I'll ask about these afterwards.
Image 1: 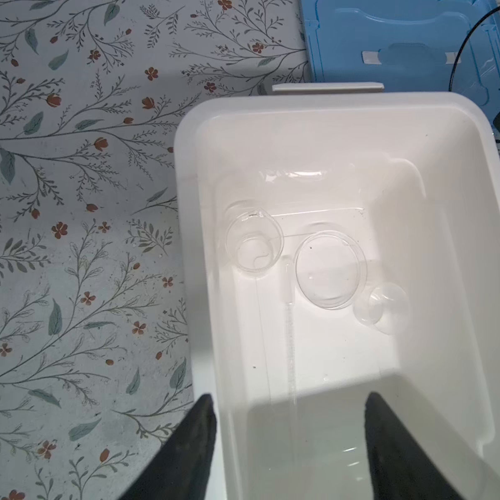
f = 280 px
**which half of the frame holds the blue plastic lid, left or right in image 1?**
right

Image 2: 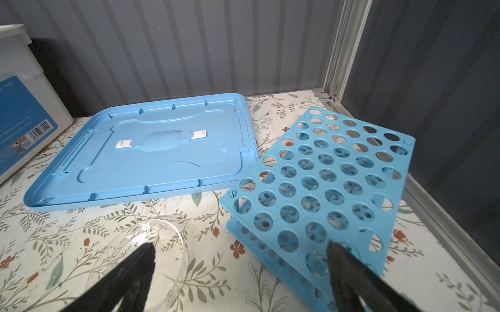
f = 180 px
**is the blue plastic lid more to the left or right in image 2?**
left

